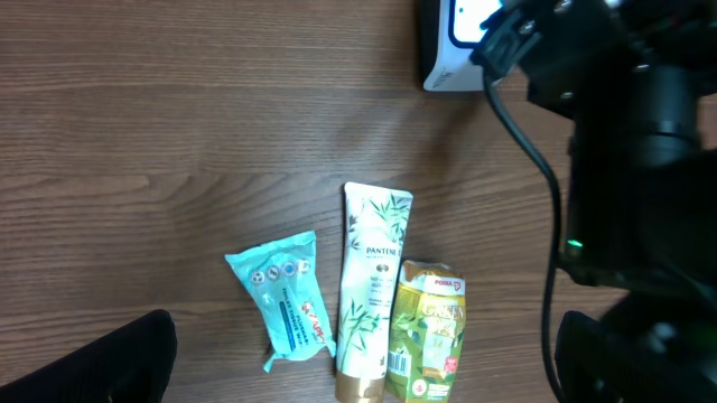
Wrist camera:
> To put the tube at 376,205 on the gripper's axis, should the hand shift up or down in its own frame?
In the gripper's own frame, pointing straight at the tube at 376,205 requires the gripper to move down.
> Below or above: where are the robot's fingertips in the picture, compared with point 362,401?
In the picture, the robot's fingertips are above point 362,401.
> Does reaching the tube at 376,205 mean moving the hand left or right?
The tube at 376,205? right.
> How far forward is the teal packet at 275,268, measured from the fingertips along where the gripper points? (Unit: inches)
The teal packet at 275,268: 8.2 in.
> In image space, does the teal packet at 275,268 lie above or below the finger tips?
In the photo, the teal packet at 275,268 is above the finger tips.
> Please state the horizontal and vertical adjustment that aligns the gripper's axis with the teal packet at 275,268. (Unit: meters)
The gripper should go 0.080 m left and 0.134 m down.
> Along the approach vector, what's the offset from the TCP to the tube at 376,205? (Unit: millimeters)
Approx. 264 mm.
